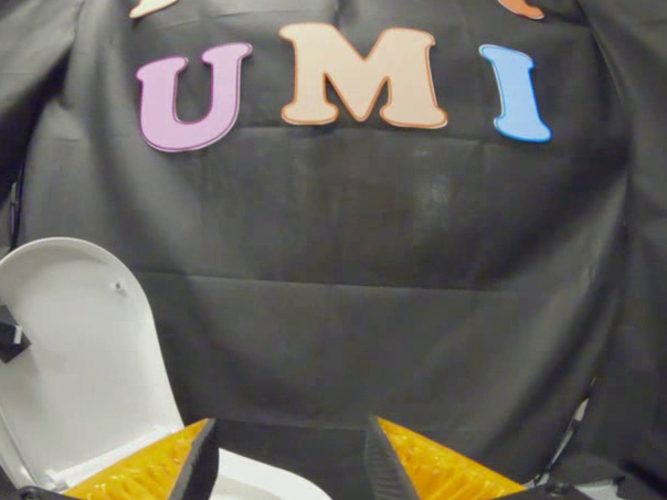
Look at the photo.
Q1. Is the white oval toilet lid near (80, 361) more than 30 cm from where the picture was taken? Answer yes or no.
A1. yes

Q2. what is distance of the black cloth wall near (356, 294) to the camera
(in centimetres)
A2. 74.1 cm

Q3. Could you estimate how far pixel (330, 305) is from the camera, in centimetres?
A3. 74.0 cm

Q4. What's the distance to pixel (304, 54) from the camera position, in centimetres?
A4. 67.6 cm

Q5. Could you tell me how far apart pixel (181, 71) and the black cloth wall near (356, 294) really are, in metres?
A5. 0.717 m

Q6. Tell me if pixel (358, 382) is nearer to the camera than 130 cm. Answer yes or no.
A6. yes

